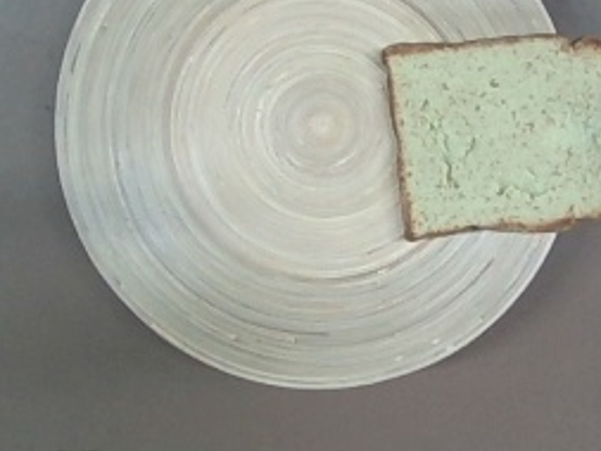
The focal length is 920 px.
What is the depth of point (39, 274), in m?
0.579
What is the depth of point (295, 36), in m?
0.554
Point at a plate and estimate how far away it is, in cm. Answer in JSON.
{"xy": [222, 98], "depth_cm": 55.8}
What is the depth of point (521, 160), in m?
0.517
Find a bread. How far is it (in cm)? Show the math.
Pixel: (521, 134)
Edge pixels: (510, 39), (522, 231)
Apparent size = sqrt((522 - 510)**2 + (231 - 39)**2) = 192 px
True size ~ 10.8 cm
Distance from the camera = focal length * true size / apparent size = 920 * 10.8 / 192 = 51.8 cm
